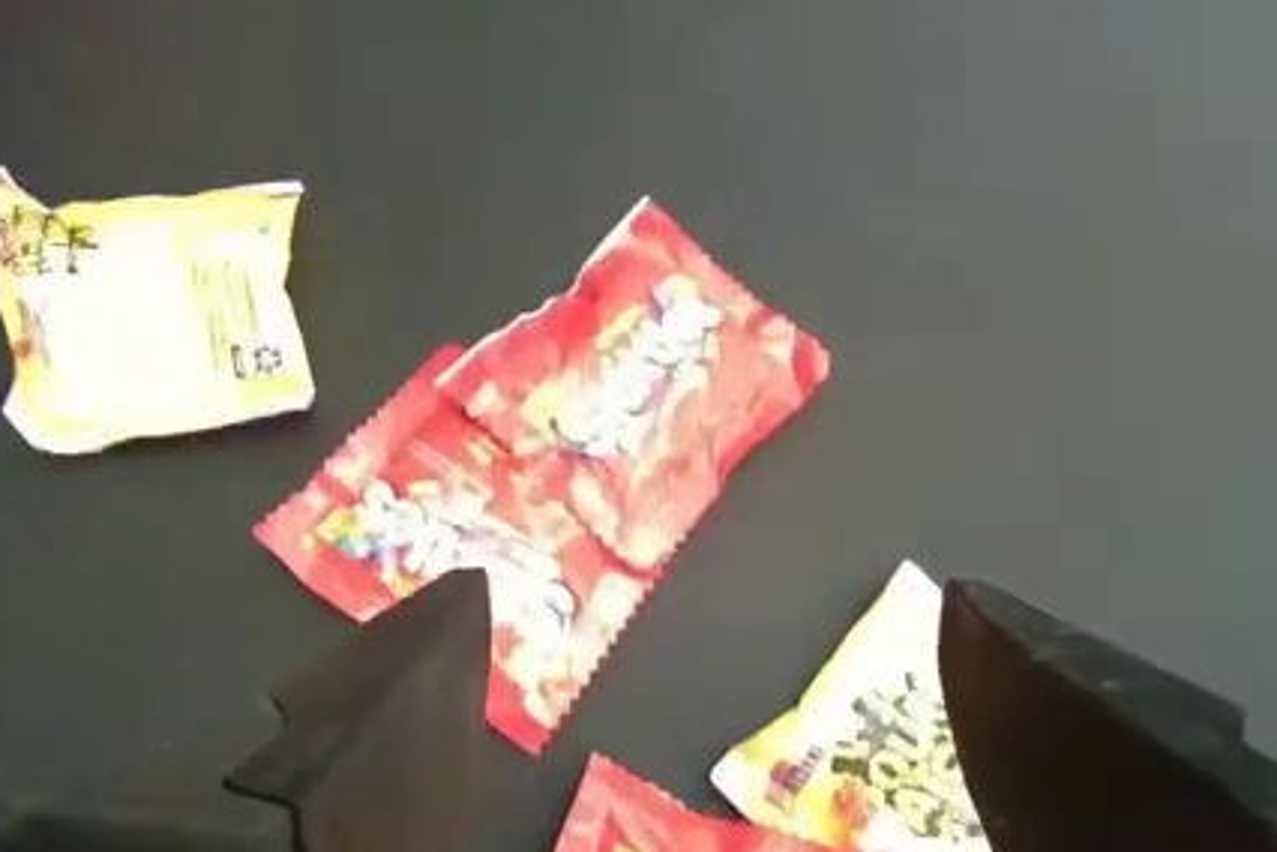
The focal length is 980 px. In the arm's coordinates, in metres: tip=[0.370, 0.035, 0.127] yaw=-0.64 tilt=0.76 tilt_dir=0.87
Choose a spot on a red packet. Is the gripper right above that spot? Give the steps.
Red packet: at (559, 472)
Spot straight below the gripper: (651, 740)
Gap right in the picture ~ -0.024 m
Gap up in the picture ~ 0.063 m
Picture right, in the arm's axes = (cos(yaw), sin(yaw)) = (cos(-0.64), sin(-0.64)) = (0.802, -0.597)
Picture up, in the arm's axes = (-sin(yaw), cos(yaw)) = (0.597, 0.802)
Move = gap right * picture right + gap up * picture up = -0.024 * (0.802, -0.597) + 0.063 * (0.597, 0.802) = (0.018, 0.065) m
Goal = tip + move = (0.370, 0.035) + (0.018, 0.065) = (0.388, 0.100) m
Length of the move = sqrt(0.018**2 + 0.065**2) = 0.067 m
Lined up (within 0.02 m)? 0.067 >= 0.02, so no
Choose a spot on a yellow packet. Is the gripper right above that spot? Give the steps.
Yellow packet: at (151, 307)
Spot straight below the gripper: (651, 740)
Gap right in the picture ~ -0.125 m
Gap up in the picture ~ 0.098 m
Picture right, in the arm's axes = (cos(yaw), sin(yaw)) = (cos(-0.64), sin(-0.64)) = (0.802, -0.597)
Picture up, in the arm's axes = (-sin(yaw), cos(yaw)) = (0.597, 0.802)
Move = gap right * picture right + gap up * picture up = -0.125 * (0.802, -0.597) + 0.098 * (0.597, 0.802) = (-0.042, 0.153) m
Goal = tip + move = (0.370, 0.035) + (-0.042, 0.153) = (0.328, 0.188) m
Length of the move = sqrt((-0.042)**2 + 0.153**2) = 0.159 m
Lined up (within 0.02 m)? 0.159 >= 0.02, so no
